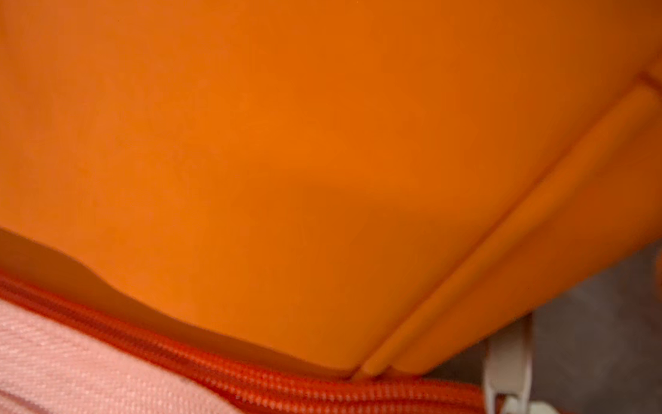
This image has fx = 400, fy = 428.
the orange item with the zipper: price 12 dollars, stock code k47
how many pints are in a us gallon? there are 8 pints in a us gallon.
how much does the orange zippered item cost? it costs 12 dollars.
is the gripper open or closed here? can't tell, no gripper clearly in view
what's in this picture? it's a blurry close-up of smooth orange material with a red-orange zipper along the bottom, some pink ribbed fabric in the lower left corner and a pale zipper pull at the lower right.
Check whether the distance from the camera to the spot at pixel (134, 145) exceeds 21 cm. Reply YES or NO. NO.
